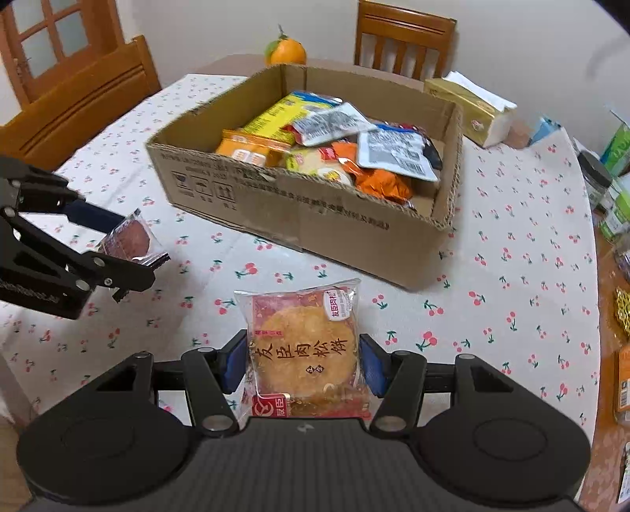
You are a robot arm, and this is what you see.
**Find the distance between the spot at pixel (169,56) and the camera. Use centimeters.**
130.8 cm.

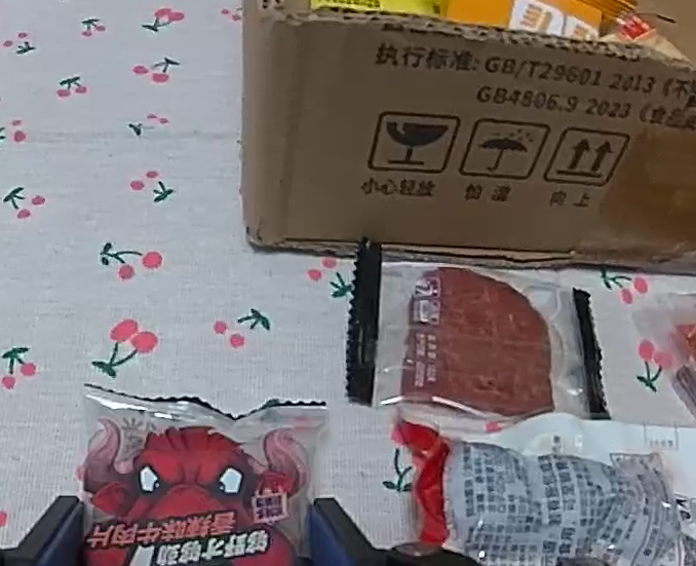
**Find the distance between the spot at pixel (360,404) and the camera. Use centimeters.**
18.7 cm.

